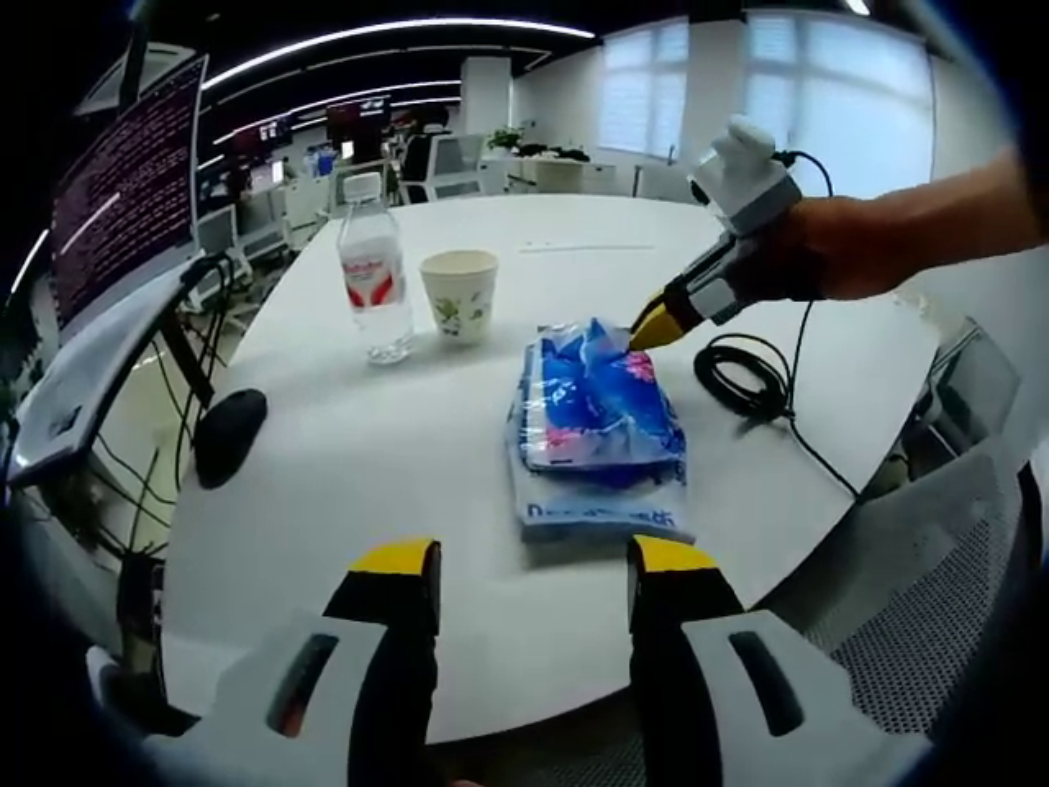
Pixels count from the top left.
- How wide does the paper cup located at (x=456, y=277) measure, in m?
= 0.059
